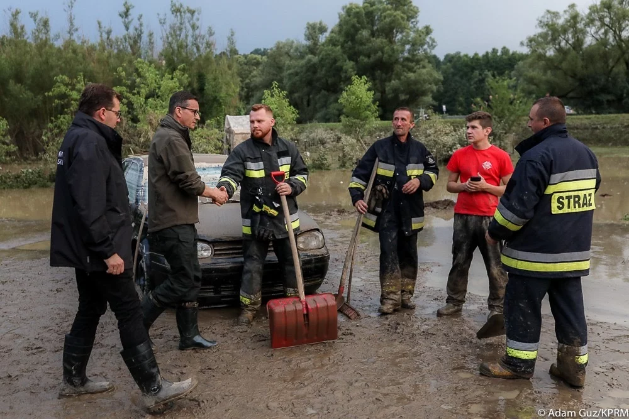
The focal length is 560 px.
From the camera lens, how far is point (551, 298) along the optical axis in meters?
3.99

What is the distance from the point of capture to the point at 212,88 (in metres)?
24.6

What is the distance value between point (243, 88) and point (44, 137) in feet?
112

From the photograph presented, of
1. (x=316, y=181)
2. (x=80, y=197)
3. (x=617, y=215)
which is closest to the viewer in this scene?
(x=80, y=197)

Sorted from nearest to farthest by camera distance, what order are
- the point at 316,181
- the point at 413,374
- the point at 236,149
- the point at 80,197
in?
the point at 80,197 → the point at 413,374 → the point at 236,149 → the point at 316,181

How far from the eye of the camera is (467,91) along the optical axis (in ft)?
246

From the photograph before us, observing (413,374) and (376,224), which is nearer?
(413,374)

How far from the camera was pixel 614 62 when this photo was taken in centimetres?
4031

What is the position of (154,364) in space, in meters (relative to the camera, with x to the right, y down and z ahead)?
(-1.03, 1.00, 3.62)

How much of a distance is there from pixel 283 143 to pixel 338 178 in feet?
41.2

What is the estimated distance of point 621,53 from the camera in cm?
4000

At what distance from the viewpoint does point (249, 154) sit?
5309 millimetres

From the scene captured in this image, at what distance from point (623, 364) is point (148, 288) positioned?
413 centimetres

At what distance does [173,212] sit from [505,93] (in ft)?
74.9

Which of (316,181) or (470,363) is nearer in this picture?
(470,363)

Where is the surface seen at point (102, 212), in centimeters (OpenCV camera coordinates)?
(-129, 2, 341)

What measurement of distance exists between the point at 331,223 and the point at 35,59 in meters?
14.9

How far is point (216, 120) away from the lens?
23453 millimetres

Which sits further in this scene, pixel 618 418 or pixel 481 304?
pixel 481 304

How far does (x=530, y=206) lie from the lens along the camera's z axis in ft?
12.4

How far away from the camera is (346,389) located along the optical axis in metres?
3.95

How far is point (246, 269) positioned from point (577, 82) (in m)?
42.0

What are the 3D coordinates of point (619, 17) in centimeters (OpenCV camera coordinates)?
(2150, -1358, 3953)
